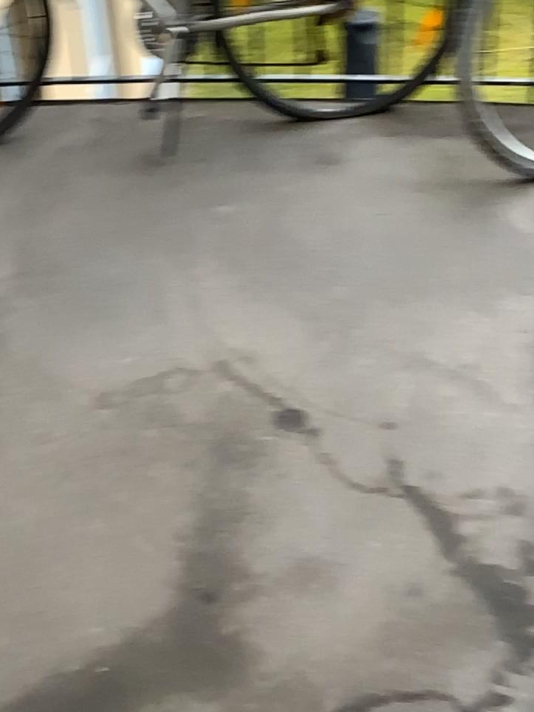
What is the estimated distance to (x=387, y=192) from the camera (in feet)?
9.08

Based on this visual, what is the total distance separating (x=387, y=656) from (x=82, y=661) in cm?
43

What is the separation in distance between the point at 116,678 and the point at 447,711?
458 millimetres

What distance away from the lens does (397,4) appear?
297 centimetres

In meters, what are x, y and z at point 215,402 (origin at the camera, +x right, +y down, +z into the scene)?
(-0.09, 0.08, 2.16)

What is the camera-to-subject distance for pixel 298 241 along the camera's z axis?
2.60 meters

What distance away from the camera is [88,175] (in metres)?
2.91

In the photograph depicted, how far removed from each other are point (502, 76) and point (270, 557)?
5.36 ft

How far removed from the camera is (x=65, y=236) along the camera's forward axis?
2.67m

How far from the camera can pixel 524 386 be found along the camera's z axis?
216 centimetres

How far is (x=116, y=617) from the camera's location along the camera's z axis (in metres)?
1.77

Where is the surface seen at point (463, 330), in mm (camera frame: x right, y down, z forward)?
(385, -51, 2302)

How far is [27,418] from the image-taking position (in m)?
2.15

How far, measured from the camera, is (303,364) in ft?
7.37

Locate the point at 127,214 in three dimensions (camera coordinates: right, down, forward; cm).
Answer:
(-33, -33, 274)
